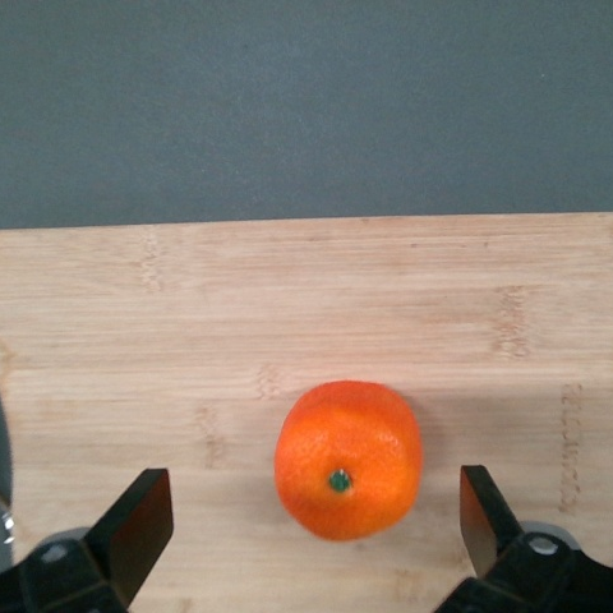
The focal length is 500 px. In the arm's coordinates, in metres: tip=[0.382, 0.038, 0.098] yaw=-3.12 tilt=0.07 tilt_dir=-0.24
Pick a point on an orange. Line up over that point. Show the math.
Orange: at (349, 446)
Where the gripper would land: (329, 457)
Error right in the picture: about 0.008 m
Error up in the picture: about 0.005 m
Picture right, in the arm's axes = (cos(yaw), sin(yaw)) = (cos(-3.12), sin(-3.12)) = (-1.000, -0.022)
Picture up, in the arm's axes = (-sin(yaw), cos(yaw)) = (0.022, -1.000)
Move = error right * picture right + error up * picture up = 0.008 * (-1.000, -0.022) + 0.005 * (0.022, -1.000) = (-0.008, -0.005) m
New position = tip + move = (0.382, 0.038) + (-0.008, -0.005) = (0.374, 0.033) m
Length of the move = sqrt((-0.008)^2 + (-0.005)^2) = 0.009 m
Already lined up (within 0.02 m)? 0.009 < 0.02, so yes
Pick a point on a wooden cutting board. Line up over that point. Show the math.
Wooden cutting board: at (156, 345)
Where the gripper would land: (329, 457)
Error right in the picture: about -0.096 m
Error up in the picture: about 0.039 m
Picture right, in the arm's axes = (cos(yaw), sin(yaw)) = (cos(-3.12), sin(-3.12)) = (-1.000, -0.022)
Picture up, in the arm's axes = (-sin(yaw), cos(yaw)) = (0.022, -1.000)
Move = error right * picture right + error up * picture up = -0.096 * (-1.000, -0.022) + 0.039 * (0.022, -1.000) = (0.097, -0.037) m
New position = tip + move = (0.382, 0.038) + (0.097, -0.037) = (0.479, 0.001) m
Length of the move = sqrt(0.097^2 + (-0.037)^2) = 0.104 m
Already lined up (within 0.02 m)? 0.104 >= 0.02, so no
